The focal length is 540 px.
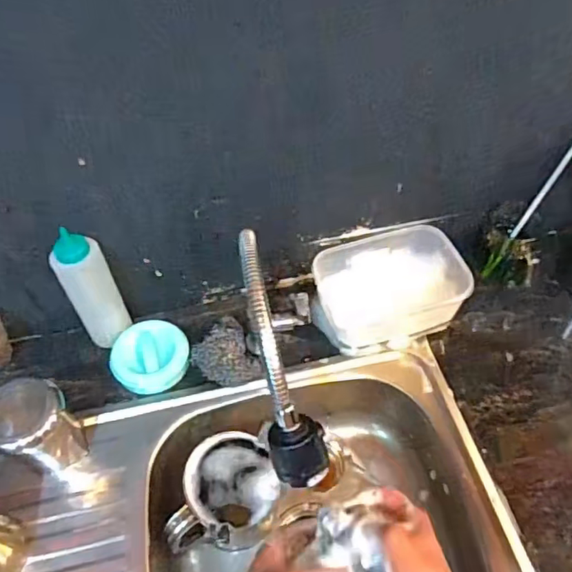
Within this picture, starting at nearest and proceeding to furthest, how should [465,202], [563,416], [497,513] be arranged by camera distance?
1. [497,513]
2. [563,416]
3. [465,202]

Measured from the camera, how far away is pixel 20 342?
789 millimetres

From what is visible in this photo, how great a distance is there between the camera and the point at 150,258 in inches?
29.02

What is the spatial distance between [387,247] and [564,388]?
30.2 centimetres

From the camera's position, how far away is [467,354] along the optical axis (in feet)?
2.443

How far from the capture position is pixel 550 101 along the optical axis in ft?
2.201

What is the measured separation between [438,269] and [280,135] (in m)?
0.318

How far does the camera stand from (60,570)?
63.0cm

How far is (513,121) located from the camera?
69.0cm

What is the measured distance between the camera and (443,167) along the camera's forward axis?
2.376ft

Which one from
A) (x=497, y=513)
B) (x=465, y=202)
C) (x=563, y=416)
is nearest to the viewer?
(x=497, y=513)

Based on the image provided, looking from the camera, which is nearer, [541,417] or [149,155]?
[149,155]

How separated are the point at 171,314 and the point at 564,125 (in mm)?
601

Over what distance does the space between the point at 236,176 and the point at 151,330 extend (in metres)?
0.249

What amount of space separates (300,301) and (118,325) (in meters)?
0.259

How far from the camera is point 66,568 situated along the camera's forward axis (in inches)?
24.91

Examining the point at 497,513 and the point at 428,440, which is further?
the point at 428,440

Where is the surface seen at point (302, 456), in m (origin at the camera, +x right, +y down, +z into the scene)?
(0.014, 0.143, 0.451)

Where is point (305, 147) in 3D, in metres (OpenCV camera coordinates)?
(0.024, -0.168, 0.650)

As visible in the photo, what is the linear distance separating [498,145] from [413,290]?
0.230 m

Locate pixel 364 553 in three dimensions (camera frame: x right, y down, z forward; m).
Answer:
(0.070, 0.238, 0.478)

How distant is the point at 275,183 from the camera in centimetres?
67.3
